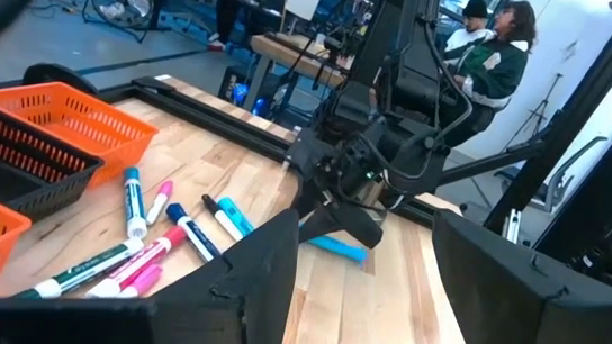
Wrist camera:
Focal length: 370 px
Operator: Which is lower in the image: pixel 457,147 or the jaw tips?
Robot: the jaw tips
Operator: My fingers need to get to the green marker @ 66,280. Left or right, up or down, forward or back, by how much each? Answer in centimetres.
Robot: left by 22.6 centimetres; down by 13.1 centimetres; forward by 14.3 centimetres
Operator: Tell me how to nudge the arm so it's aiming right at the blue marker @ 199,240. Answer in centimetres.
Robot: left by 15.8 centimetres; down by 15.7 centimetres
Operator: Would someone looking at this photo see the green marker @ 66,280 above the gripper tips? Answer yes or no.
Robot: no
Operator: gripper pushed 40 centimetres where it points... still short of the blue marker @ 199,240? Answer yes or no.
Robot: no
